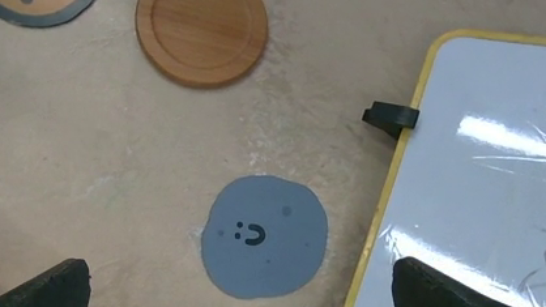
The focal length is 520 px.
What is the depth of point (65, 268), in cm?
13.5
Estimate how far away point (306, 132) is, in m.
0.361
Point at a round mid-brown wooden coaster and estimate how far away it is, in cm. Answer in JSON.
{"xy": [201, 16], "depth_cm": 34.9}
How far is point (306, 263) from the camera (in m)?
0.352
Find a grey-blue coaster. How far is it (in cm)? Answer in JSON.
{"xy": [265, 233], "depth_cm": 34.9}
